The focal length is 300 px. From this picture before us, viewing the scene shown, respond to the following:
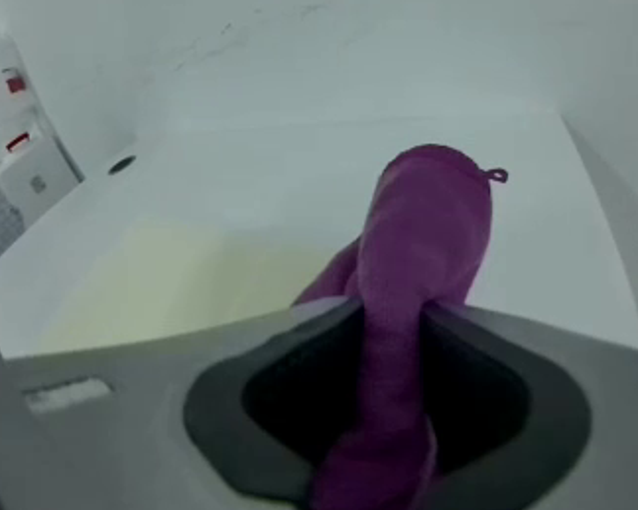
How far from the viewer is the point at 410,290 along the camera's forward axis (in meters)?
0.105

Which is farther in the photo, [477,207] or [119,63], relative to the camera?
[119,63]

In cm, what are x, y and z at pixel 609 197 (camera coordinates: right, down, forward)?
(43.1, -5.3, 31.7)

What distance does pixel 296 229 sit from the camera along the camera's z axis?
0.291m

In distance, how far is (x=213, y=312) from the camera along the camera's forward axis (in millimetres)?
258

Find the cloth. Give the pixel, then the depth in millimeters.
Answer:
[416, 266], 104 millimeters

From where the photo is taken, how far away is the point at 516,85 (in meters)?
0.265

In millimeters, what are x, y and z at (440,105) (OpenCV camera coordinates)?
(156, -190, 330)

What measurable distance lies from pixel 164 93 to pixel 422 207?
0.637 meters

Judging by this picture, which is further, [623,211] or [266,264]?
[623,211]

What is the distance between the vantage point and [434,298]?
0.107m

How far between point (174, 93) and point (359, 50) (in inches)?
16.01

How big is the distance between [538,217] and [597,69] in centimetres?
22.7

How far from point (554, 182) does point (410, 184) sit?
207mm

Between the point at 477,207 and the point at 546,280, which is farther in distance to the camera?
the point at 546,280

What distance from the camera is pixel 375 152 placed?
1.082 ft

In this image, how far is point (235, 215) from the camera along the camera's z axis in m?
0.341

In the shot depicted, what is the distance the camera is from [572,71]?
22.0 centimetres
